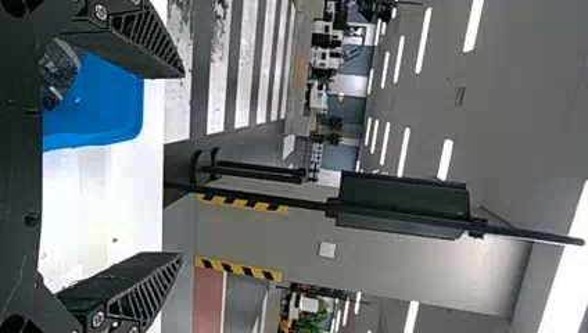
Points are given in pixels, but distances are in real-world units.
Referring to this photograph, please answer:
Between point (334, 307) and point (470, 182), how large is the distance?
6.70 m

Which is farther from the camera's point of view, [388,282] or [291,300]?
[291,300]

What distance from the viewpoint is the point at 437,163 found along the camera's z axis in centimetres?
442.5

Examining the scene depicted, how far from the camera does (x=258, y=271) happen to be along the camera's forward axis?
2.57 m

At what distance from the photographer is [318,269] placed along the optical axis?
250.4 centimetres

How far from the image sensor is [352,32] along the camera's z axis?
10.91 metres

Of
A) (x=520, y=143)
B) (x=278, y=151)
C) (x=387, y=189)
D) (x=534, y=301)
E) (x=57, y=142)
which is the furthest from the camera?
(x=278, y=151)

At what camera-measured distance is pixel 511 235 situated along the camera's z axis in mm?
1528

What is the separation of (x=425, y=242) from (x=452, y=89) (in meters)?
2.80

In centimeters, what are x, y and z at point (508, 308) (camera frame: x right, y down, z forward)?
(170.3, 114.4, 236.6)

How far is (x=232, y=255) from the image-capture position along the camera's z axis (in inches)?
101.41

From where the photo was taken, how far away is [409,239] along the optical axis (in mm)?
2382

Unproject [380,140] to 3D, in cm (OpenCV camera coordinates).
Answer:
(252.8, -71.7, 879.6)

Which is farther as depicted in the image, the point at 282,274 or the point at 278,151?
the point at 278,151

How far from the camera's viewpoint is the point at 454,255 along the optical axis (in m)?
2.36

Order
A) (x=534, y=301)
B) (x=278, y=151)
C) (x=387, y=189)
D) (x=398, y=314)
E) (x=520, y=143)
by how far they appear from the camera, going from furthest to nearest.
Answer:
(x=278, y=151), (x=398, y=314), (x=520, y=143), (x=534, y=301), (x=387, y=189)

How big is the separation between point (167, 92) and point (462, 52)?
3.95 m

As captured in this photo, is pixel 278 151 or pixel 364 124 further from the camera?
pixel 364 124

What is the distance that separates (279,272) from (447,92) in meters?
3.64

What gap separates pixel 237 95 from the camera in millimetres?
3244

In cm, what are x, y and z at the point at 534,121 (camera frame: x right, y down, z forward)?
(195.6, -35.8, 241.9)

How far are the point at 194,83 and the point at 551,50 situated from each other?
2.79 metres

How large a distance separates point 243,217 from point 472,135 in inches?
109.38
